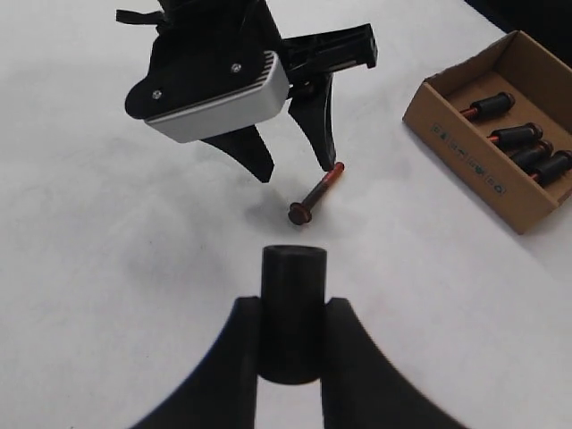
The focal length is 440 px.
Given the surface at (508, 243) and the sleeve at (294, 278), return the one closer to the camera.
The sleeve at (294, 278).
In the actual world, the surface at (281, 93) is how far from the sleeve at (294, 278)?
About 11.0 centimeters.
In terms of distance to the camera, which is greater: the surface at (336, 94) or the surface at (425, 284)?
The surface at (336, 94).
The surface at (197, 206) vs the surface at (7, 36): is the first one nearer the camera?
Yes.
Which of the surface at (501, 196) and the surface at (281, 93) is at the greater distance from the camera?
The surface at (501, 196).
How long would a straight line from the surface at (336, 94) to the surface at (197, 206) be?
About 17.4 centimeters.
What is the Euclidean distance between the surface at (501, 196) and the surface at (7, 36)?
About 45.5 centimeters.
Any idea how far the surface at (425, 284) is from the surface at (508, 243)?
About 8.4 centimeters.
